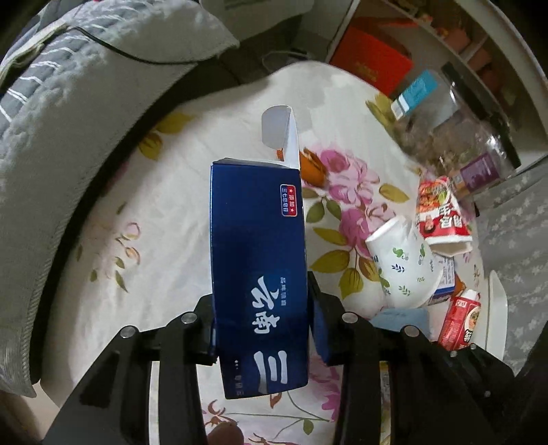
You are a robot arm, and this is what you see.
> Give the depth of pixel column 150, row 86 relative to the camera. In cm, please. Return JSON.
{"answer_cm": 17.0}
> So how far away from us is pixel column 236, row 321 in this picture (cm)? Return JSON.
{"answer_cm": 7.6}
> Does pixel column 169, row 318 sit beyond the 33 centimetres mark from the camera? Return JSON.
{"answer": false}
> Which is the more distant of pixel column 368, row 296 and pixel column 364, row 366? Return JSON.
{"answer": "pixel column 368, row 296"}
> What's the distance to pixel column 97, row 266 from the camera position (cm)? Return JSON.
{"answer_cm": 15.7}
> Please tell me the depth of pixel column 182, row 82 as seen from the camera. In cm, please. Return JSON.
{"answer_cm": 20.7}
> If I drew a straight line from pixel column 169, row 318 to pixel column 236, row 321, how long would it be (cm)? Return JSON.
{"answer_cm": 12.5}
